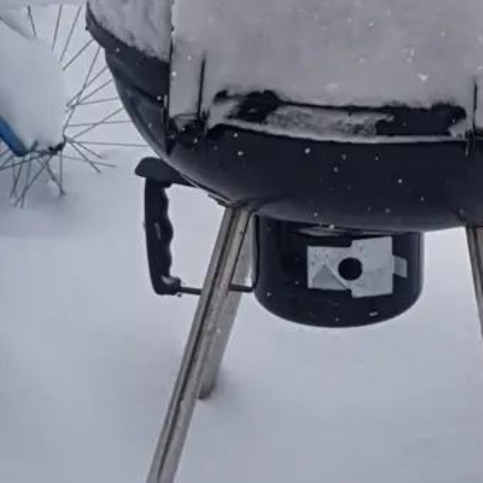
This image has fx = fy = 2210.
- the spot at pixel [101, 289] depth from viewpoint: 2.64m
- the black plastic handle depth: 2.40m
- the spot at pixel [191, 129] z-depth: 1.98m
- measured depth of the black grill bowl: 1.95m
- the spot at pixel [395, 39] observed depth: 1.92m
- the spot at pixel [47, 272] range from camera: 2.66m
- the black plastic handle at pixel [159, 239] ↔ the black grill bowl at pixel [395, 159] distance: 0.53m
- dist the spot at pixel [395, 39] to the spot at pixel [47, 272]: 0.90m
